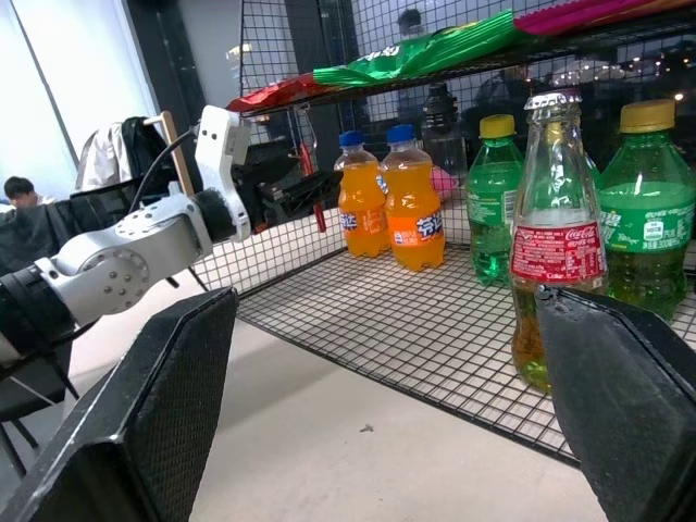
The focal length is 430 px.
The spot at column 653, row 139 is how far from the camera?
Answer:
About 27.7 cm
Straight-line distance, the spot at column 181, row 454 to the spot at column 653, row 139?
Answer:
About 32.8 cm
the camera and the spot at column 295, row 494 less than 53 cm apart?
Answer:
Yes
